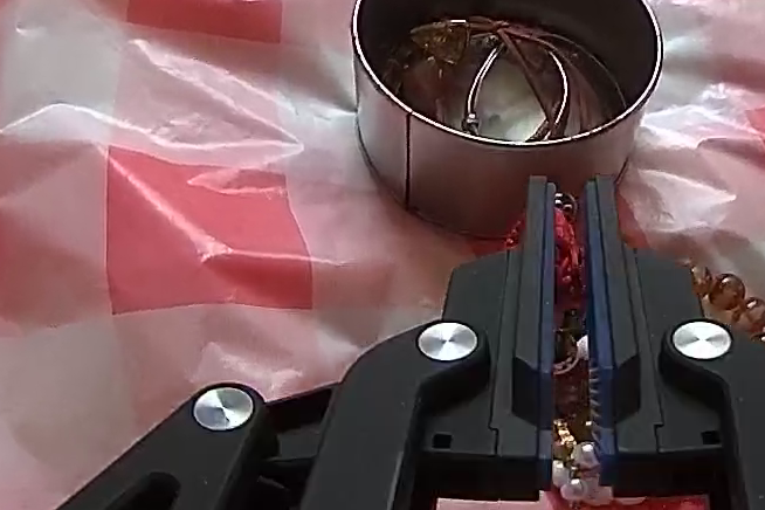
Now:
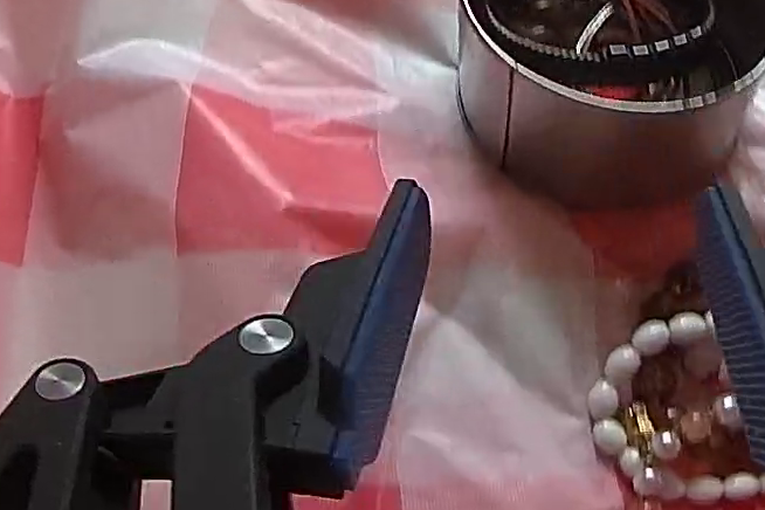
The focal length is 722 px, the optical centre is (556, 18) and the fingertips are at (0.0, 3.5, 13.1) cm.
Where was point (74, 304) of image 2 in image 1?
[21, 370]
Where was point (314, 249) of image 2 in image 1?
[238, 299]
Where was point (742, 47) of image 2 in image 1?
[626, 73]
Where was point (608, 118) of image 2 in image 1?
[499, 153]
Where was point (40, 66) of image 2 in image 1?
out of view
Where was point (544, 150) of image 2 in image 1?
[442, 187]
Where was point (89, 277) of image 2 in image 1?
[32, 343]
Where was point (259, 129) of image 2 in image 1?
[175, 185]
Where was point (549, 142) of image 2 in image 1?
[446, 179]
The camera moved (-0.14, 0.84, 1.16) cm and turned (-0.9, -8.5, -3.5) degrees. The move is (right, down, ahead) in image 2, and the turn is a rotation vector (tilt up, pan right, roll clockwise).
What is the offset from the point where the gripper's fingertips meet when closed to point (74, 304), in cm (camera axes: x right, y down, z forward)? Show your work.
Match in image 1: (21, 370)
Lens distortion: too large to triangulate
Estimated depth ≈ 14.4 cm
Right of the camera ≈ -12.4 cm
Down from the camera ≈ 7.4 cm
Offset = (right, down, depth) - fingertips = (-12.4, 7.4, 14.4) - (0.0, 3.5, 13.1) = (-12.4, 3.9, 1.3) cm
Between the fingers? no
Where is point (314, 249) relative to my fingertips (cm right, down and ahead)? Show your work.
Match in image 1: (238, 299)
Lens distortion: too large to triangulate
Estimated depth ≈ 15.9 cm
Right of the camera ≈ -5.8 cm
Down from the camera ≈ 5.5 cm
Offset = (right, down, depth) - fingertips = (-5.8, 5.5, 15.9) - (0.0, 3.5, 13.1) = (-5.8, 2.0, 2.8) cm
Between the fingers? no
